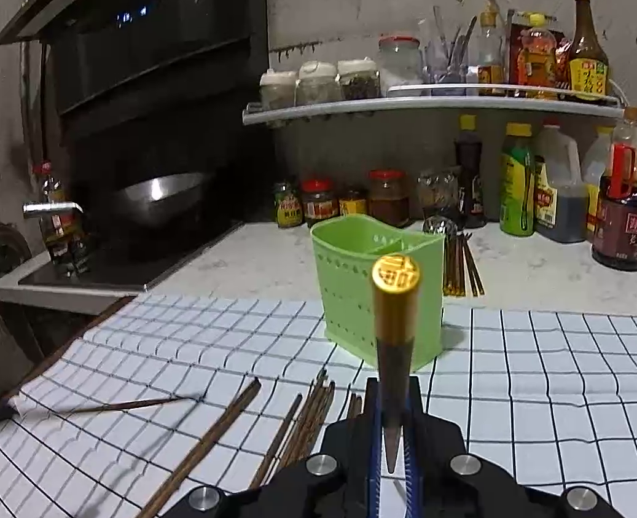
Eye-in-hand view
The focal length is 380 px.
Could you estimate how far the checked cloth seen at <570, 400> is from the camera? Approx. 0.281m
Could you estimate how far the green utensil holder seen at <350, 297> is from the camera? Approx. 0.401m
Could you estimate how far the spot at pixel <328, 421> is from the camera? Approx. 0.326m
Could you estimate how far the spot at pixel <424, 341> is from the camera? Approx. 0.374m
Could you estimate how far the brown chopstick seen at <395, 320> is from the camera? Approx. 0.066m
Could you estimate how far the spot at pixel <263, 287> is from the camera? Approx. 0.637m
